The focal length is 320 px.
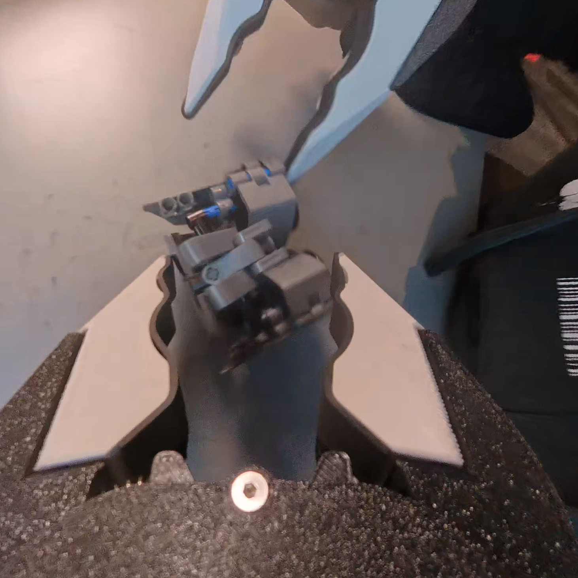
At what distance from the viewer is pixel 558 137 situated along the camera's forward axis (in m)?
2.08

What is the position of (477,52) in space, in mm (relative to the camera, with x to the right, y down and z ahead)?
(171, -219, 314)

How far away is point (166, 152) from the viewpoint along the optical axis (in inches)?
7.08

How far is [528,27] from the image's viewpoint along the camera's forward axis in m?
0.27

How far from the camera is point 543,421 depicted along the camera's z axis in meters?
0.16

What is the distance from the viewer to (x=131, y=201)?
16.4cm

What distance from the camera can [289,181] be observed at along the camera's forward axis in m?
0.16

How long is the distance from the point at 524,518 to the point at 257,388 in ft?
0.42

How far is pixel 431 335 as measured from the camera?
0.10 metres

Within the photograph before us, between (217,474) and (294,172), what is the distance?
152 mm

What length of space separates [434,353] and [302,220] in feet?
0.46

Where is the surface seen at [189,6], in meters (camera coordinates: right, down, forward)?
(-0.070, -0.195, 0.214)

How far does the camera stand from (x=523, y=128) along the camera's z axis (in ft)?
1.12

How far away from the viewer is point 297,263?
0.432ft

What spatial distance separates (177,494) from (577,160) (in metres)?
0.27

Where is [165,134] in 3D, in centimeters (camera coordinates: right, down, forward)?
(-7.5, -9.2, 18.2)
